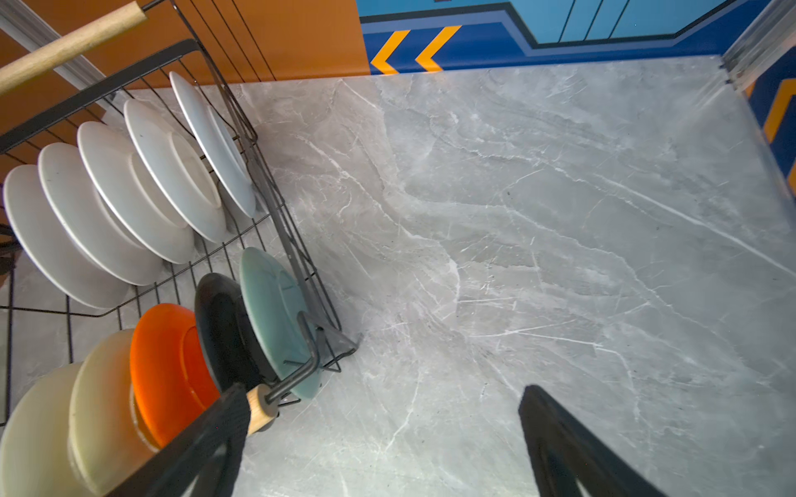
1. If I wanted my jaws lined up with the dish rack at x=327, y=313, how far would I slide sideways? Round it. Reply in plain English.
Measured left/right from the fingertips, the dish rack at x=327, y=313 sits 7 cm to the left.
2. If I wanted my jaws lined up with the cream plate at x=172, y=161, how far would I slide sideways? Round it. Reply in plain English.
Measured left/right from the fingertips, the cream plate at x=172, y=161 sits 25 cm to the left.
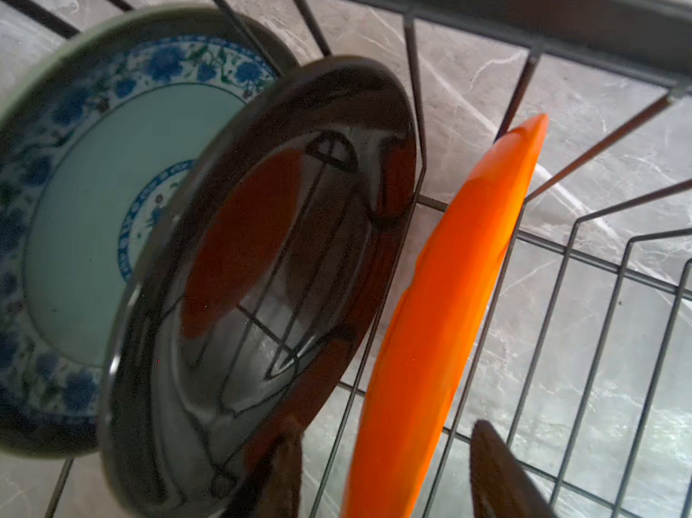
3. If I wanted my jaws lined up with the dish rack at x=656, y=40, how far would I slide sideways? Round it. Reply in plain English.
Measured left/right from the fingertips, the dish rack at x=656, y=40 sits 4 cm to the right.
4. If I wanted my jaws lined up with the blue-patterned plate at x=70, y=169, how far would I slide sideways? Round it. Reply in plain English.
Measured left/right from the fingertips, the blue-patterned plate at x=70, y=169 sits 9 cm to the left.
